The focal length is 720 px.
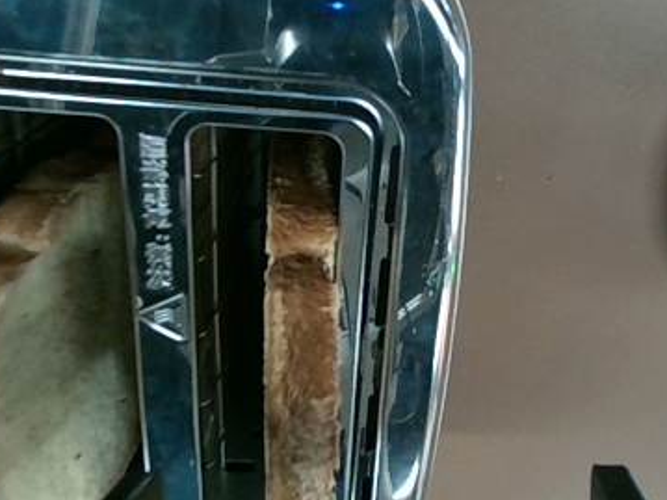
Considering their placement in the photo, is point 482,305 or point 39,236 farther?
point 482,305

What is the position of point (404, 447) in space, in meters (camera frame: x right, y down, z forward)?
(0.022, 0.059, 0.217)

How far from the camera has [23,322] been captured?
0.580 feet

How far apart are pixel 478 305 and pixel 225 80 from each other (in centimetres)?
26.7

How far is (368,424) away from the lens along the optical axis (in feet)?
0.69

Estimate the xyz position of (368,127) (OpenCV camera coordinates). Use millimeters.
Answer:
(9, -29, 167)

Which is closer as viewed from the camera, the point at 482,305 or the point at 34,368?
the point at 34,368

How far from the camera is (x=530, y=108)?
1.129 ft

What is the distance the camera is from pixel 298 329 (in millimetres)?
162

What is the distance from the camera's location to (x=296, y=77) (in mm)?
161

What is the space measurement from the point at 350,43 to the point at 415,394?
0.10 m

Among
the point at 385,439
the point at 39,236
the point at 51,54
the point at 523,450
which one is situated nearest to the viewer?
the point at 51,54

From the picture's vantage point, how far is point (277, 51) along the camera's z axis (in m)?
0.16

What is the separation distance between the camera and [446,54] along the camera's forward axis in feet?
0.52

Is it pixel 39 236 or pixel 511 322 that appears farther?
pixel 511 322

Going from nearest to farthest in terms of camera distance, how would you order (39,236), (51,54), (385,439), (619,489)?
(619,489) < (51,54) < (39,236) < (385,439)

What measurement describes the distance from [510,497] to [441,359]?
0.31 meters

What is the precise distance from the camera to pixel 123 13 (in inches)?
6.18

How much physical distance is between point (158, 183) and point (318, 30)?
2.11 inches

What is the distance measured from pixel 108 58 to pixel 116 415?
0.365ft

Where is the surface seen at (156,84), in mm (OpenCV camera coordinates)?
(-39, -37, 164)

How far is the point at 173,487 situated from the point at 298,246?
9.1cm

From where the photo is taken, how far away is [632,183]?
36.0 centimetres
